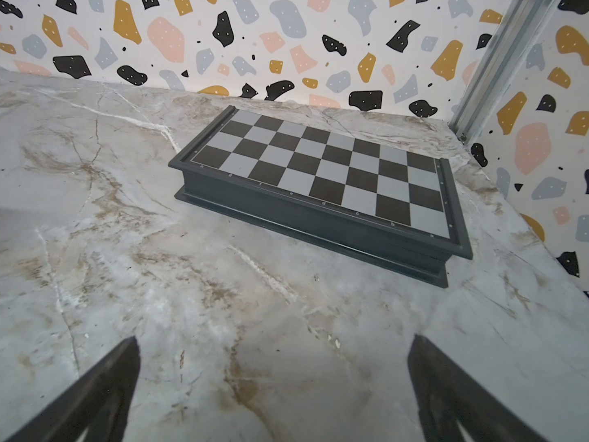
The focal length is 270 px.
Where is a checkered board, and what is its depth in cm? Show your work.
Location: (383, 181)
Endpoints: (210, 138), (441, 199)
Apparent size = sqrt((441 - 210)^2 + (199 - 138)^2) = 239 px
True size: about 22.1 cm
Depth = focal length * true size / apparent size = 270 * 22.1 / 239 = 25.0 cm
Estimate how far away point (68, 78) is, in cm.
42.8
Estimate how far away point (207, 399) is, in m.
0.153
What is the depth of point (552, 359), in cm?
18.6
